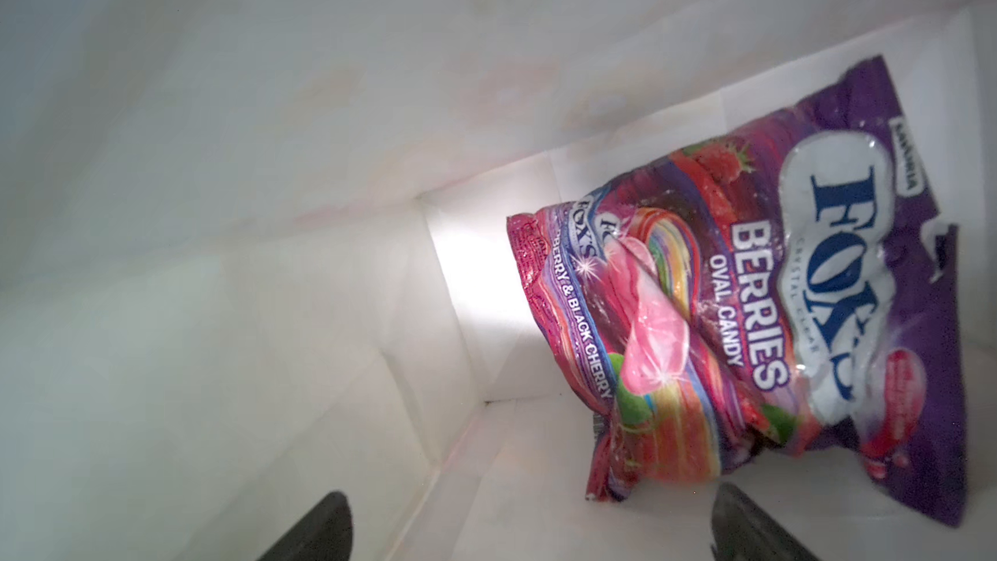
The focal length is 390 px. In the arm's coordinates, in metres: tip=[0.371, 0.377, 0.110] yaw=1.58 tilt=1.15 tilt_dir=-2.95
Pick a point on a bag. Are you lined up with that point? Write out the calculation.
Bag: pixel (740, 289)
Where the gripper would land, going straight down: (604, 548)
Error right in the image ≈ 0.074 m
Error up in the image ≈ 0.072 m
Image right, in the arm's axes = (cos(yaw), sin(yaw)) = (cos(1.58), sin(1.58)) = (-0.009, 1.000)
Image up, in the arm's axes = (-sin(yaw), cos(yaw)) = (-1.000, -0.009)
Move = error right · image right + error up · image up = 0.074 · (-0.009, 1.000) + 0.072 · (-1.000, -0.009) = (-0.073, 0.073) m
Target = tip + move = (0.371, 0.377) + (-0.073, 0.073) = (0.298, 0.450) m
Distance to move = √((-0.073)² + 0.073²) = 0.103 m
Lined up (within 0.02 m)? 0.103 ≥ 0.02, so no
